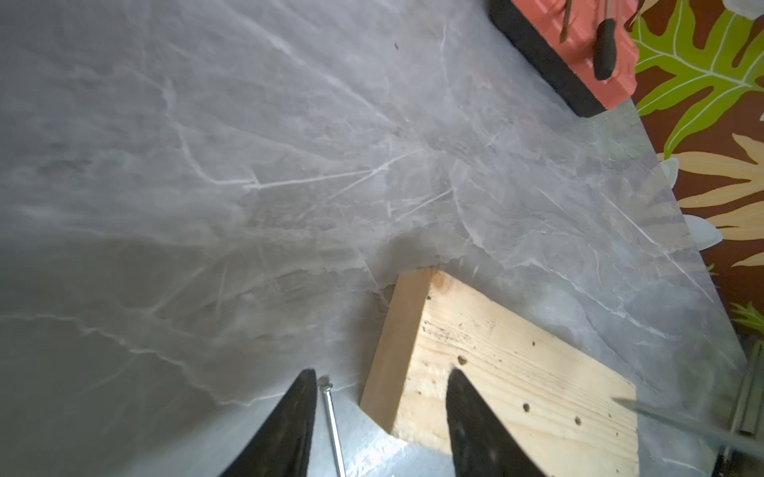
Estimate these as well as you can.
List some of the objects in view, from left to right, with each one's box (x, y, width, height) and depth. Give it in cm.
metal nail: [320, 382, 26, 95]; 14.7 cm
wooden block: [361, 268, 277, 209]; 16.7 cm
black handled tool: [593, 0, 24, 81]; 26.4 cm

